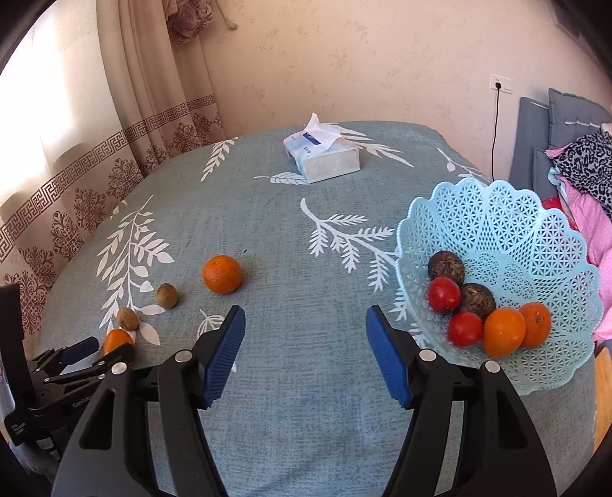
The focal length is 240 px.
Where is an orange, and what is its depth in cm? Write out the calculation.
Position in the image: (222, 273)
Edges: (208, 288), (236, 260)
Size in the image = √((236 - 208)² + (288 - 260)²) = 40 px
Physical size ≈ 3.8 cm
Depth = focal length × physical size / size in the image = 240 × 3.8 / 40 = 22.8 cm
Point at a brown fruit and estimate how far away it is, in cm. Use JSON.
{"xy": [166, 296], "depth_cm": 21.2}
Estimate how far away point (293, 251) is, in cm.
25.3
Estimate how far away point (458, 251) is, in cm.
20.5
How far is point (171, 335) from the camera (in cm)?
19.7
